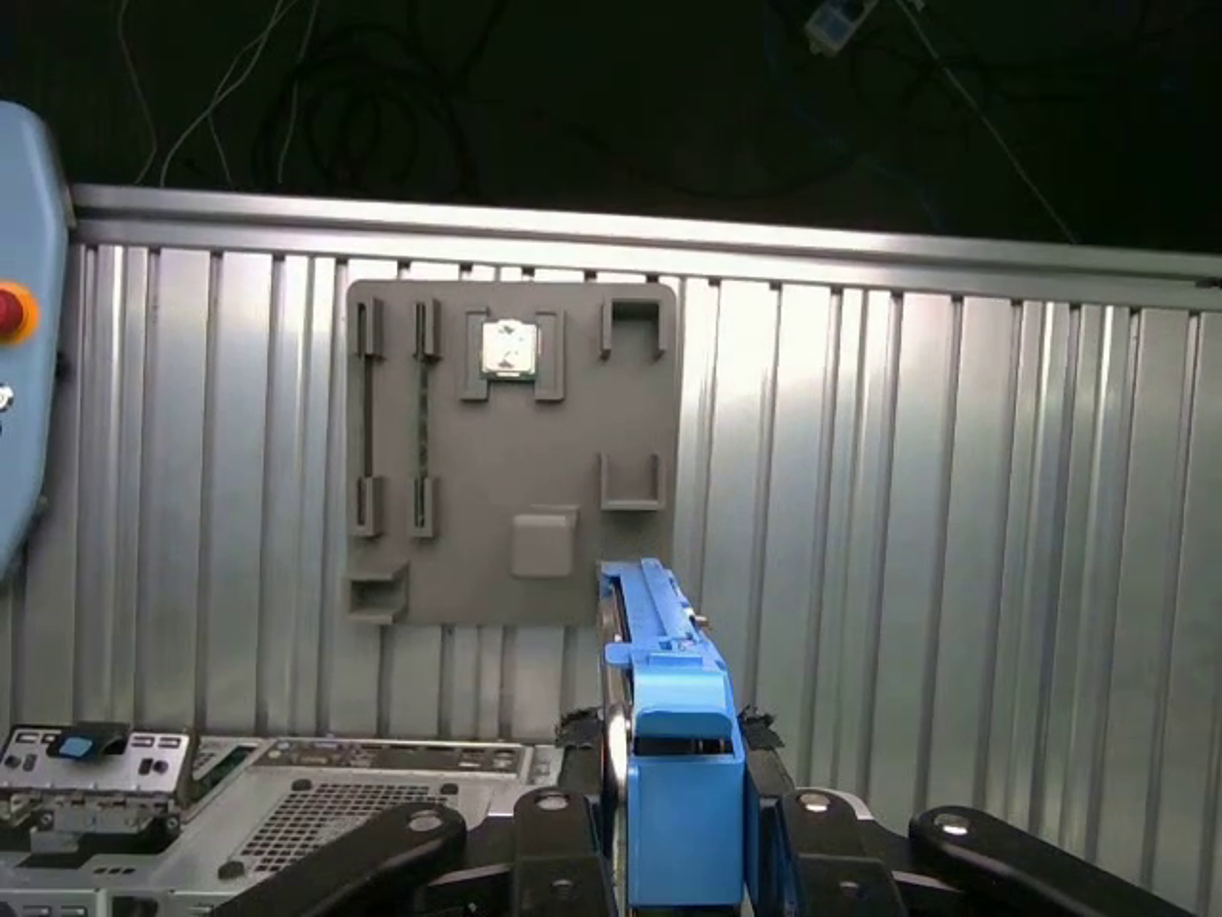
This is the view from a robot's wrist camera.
Width across the grey fixture plate at column 514, row 449, please. Measure in cm. A rough figure will do. Return JSON.
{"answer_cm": 21}
If you measured straight from the grey fixture plate at column 514, row 449 to the disk at column 650, row 629 with a ruler, what would you get (cm)? A rough figure will do. Return JSON.
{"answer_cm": 31}
In this picture, how far from the camera is the grey fixture plate at column 514, row 449 (cm)? A rough figure will do. Return JSON.
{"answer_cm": 47}
What is the depth value of the disk at column 650, row 629 (cm)? A rough figure will do. Return JSON.
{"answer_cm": 17}
